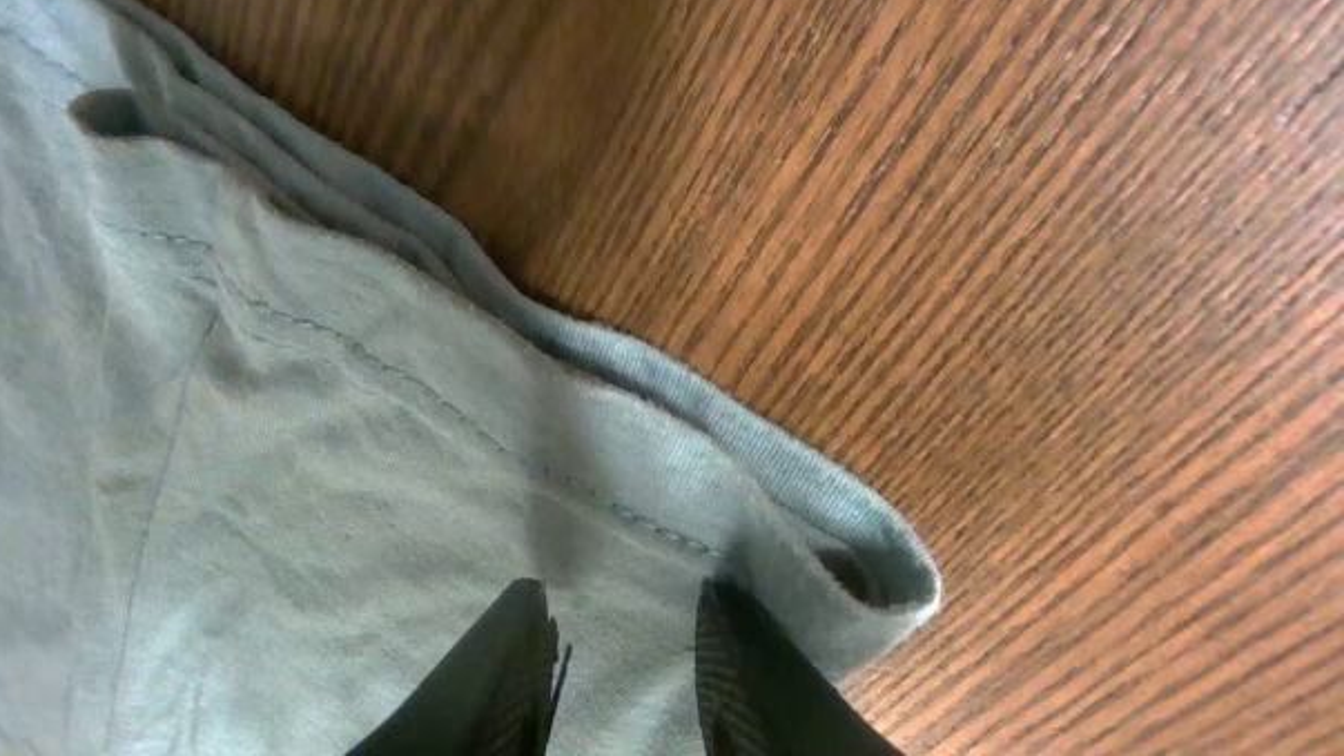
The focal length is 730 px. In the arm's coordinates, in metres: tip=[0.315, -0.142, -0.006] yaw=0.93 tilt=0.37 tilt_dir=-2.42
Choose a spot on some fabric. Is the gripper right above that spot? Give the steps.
Fabric: at (270, 433)
Going straight down, the gripper lands at: (631, 602)
Offset right in the image ≈ -0.062 m
Offset up in the image ≈ 0.014 m
Image right, in the arm's axes = (cos(yaw), sin(yaw)) = (cos(0.93), sin(0.93)) = (0.598, 0.802)
Image up, in the arm's axes = (-sin(yaw), cos(yaw)) = (-0.802, 0.598)
Move = offset right · image right + offset up · image up = -0.062 · (0.598, 0.802) + 0.014 · (-0.802, 0.598) = (-0.048, -0.041) m
New position = tip + move = (0.315, -0.142) + (-0.048, -0.041) = (0.267, -0.183) m
Distance to move = √((-0.048)² + (-0.041)²) = 0.063 m
Lined up (within 0.02 m)? 0.063 ≥ 0.02, so no
